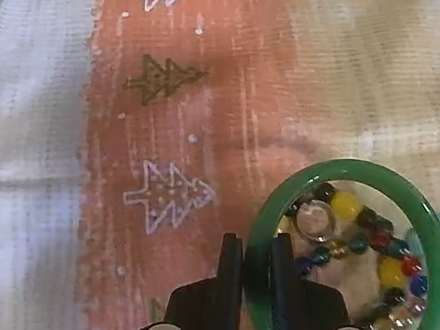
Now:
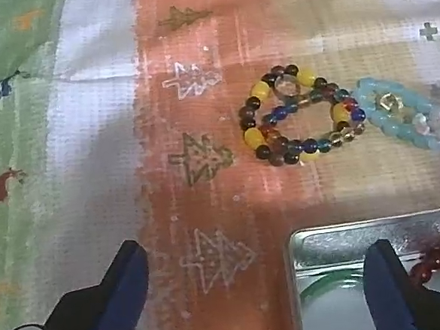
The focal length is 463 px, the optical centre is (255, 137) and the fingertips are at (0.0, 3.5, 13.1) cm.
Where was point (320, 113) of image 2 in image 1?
[362, 271]
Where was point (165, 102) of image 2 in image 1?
[125, 235]
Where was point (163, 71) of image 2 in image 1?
[125, 174]
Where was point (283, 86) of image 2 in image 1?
[310, 221]
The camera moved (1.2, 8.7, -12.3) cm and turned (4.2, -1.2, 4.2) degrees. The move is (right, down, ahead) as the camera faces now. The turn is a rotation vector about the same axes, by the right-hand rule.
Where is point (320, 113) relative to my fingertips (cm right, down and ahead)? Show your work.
Match in image 1: (362, 271)
Lens distortion: small
Without the rotation = (362, 271) rotated by (-4.2, 1.2, -4.2) degrees = (386, 301)
Shift in y = 301 - 113 = 188 px
Pixels from centre = 301 - 137 = 164 px
Depth = (focal length * move down - pixels from centre * move ahead) / shift = (463 * 8.7 - 164 * (-12.3)) / 188 = (4028.1 - (-2017.2)) / 188 = 6045.3 / 188 = 32.2 cm
Right of the camera = (x - centre x) * depth / focal length = (320 - 255) * 32.2 / 463 = 4.5 cm
Down from the camera = (y - centre y) * depth / focal length = (113 - 137) * 32.2 / 463 = -1.7 cm
Offset = (right, down, depth) - fingertips = (4.5, -1.7, 32.2) - (0.0, 3.5, 13.1) = (4.5, -5.2, 19.1) cm
Between the fingers? no
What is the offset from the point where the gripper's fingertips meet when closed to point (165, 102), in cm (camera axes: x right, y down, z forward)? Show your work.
Match in image 1: (125, 235)
Lens distortion: small
Without the rotation = (125, 235) rotated by (-4.2, 1.2, -4.2) degrees = (142, 280)
Shift in y = 280 - 102 = 178 px
Pixels from centre = 280 - 137 = 143 px
Depth = (focal length * move down - pixels from centre * move ahead) / shift = (463 * 8.7 - 143 * (-12.3)) / 178 = (4028.1 - (-1758.9)) / 178 = 5787 / 178 = 32.5 cm
Right of the camera = (x - centre x) * depth / focal length = (165 - 255) * 32.5 / 463 = -6.3 cm
Down from the camera = (y - centre y) * depth / focal length = (102 - 137) * 32.5 / 463 = -2.5 cm
Offset = (right, down, depth) - fingertips = (-6.3, -2.5, 32.5) - (0.0, 3.5, 13.1) = (-6.3, -6.0, 19.4) cm
Between the fingers? no
